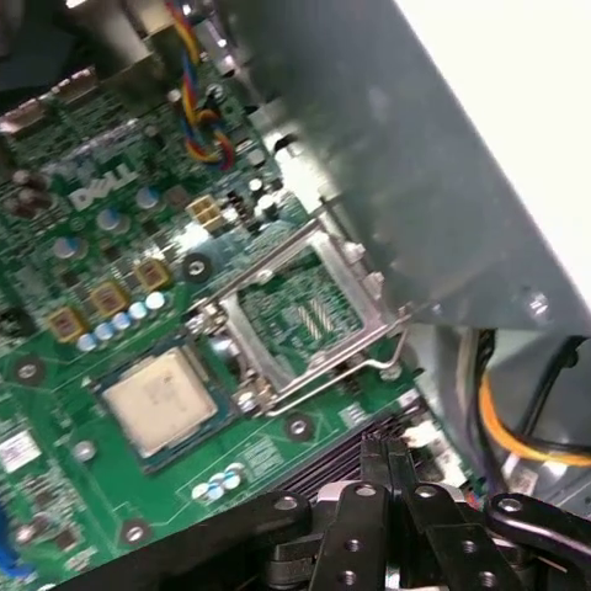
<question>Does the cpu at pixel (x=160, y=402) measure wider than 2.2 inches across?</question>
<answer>no</answer>
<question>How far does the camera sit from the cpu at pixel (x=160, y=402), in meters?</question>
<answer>approximately 0.185 meters</answer>
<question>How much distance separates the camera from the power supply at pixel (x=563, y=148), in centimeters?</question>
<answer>approximately 5.9 centimeters</answer>
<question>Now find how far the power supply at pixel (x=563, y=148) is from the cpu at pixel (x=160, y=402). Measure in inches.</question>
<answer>approximately 6.7 inches</answer>
